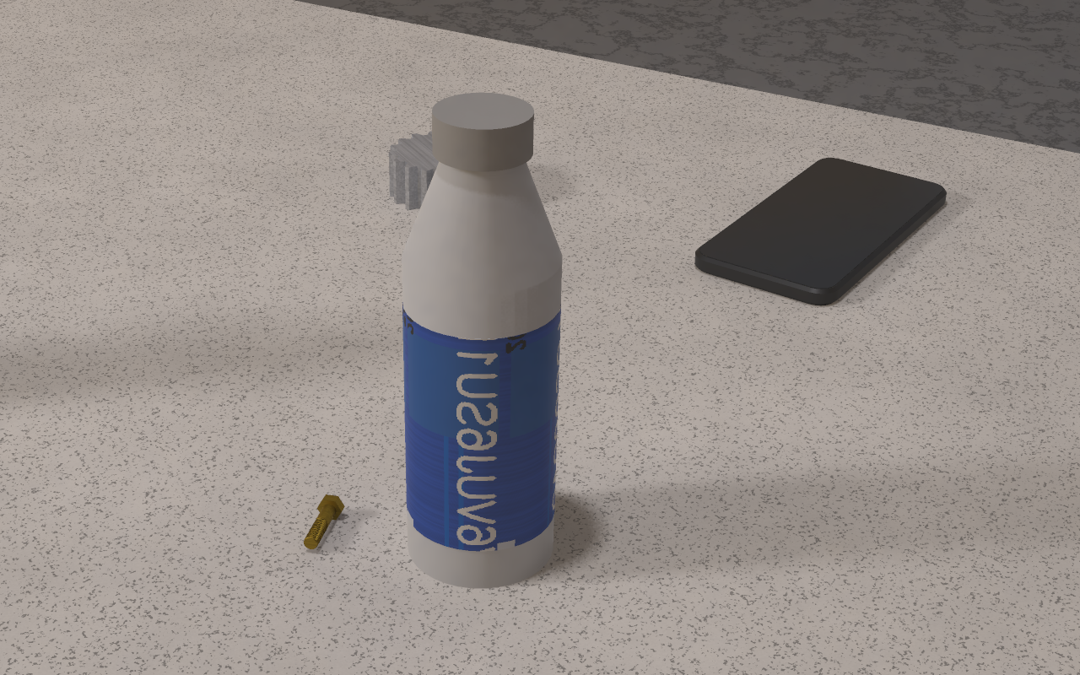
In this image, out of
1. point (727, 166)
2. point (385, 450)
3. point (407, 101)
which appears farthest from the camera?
point (407, 101)

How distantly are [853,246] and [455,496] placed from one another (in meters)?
0.300

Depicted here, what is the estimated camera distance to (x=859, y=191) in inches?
31.71

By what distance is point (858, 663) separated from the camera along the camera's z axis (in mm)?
508

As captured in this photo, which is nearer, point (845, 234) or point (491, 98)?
point (491, 98)

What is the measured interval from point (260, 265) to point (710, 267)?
0.202m

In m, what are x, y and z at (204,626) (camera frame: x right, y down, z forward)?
(-0.105, 0.091, 0.517)

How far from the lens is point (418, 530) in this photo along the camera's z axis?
0.538 m

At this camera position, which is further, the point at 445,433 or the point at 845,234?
the point at 845,234

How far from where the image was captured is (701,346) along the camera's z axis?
0.683 metres

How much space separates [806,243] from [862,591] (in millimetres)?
248

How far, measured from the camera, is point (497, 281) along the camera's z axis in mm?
485

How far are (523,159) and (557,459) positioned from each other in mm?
158

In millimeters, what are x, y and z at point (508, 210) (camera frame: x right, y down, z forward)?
(-9, -37, 483)

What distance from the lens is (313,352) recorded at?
2.202 feet

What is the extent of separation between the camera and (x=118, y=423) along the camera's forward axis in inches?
24.41

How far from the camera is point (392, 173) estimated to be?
802 millimetres
